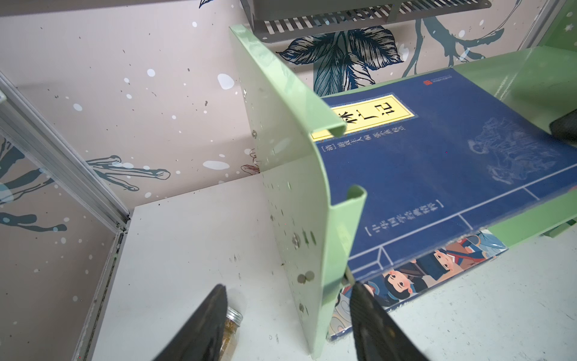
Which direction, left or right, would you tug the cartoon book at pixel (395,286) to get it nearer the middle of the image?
left
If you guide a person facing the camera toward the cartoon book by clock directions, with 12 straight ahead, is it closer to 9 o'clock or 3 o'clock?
9 o'clock
